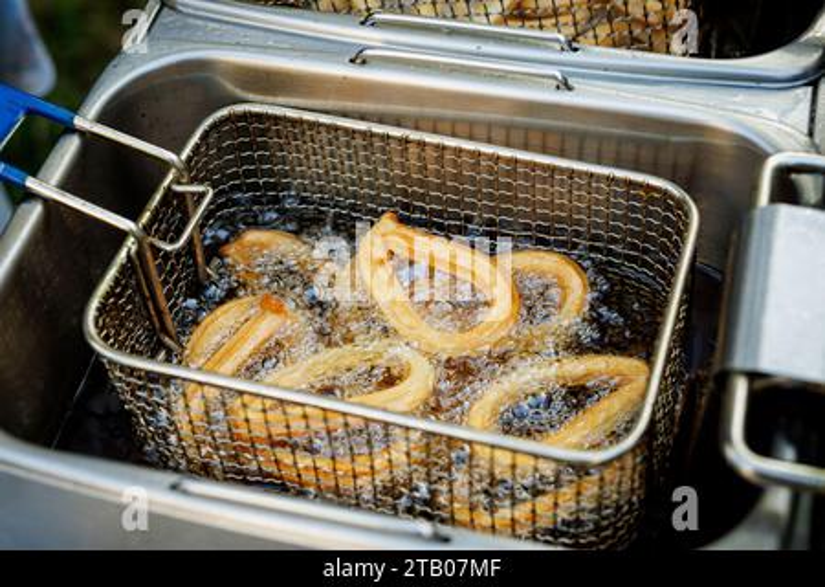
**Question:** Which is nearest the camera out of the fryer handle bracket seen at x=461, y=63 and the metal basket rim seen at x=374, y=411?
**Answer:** The nearer one is the metal basket rim.

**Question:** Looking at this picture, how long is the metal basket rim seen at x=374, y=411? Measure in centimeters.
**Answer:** I'd put the metal basket rim seen at x=374, y=411 at 19.9 cm.

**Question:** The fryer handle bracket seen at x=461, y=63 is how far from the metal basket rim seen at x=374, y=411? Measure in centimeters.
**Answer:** Looks like 19.4 cm.

